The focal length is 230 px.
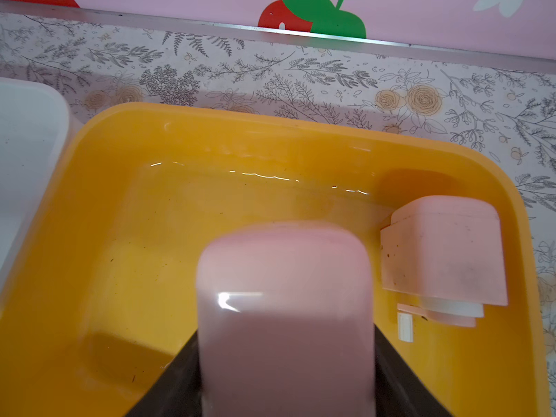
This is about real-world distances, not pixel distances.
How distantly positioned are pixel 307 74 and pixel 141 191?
23.0 centimetres

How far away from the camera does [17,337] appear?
17.3 centimetres

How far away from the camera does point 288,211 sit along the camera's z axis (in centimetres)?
23.9

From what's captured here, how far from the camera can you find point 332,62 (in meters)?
0.286

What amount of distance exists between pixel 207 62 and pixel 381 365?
0.339m

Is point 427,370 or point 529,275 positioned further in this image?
point 427,370

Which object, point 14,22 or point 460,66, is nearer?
point 460,66

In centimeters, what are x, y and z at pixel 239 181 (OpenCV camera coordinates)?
(-4.1, -2.7, 25.2)

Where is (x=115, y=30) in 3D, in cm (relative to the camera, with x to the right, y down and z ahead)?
(-22.6, -23.1, 32.6)

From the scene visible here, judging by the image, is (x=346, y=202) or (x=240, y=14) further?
(x=240, y=14)

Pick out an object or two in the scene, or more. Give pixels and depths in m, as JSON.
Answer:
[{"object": "rounded orange plastic tray", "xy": [62, 217], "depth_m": 0.195}]

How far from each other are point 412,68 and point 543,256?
0.225 m

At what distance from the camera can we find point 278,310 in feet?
0.233

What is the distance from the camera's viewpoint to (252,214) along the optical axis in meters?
0.242

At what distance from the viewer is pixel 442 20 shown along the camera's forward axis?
0.273 meters

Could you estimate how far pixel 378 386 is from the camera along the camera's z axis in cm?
7.6

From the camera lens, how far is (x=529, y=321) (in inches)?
5.49

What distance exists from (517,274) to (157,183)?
0.315 m
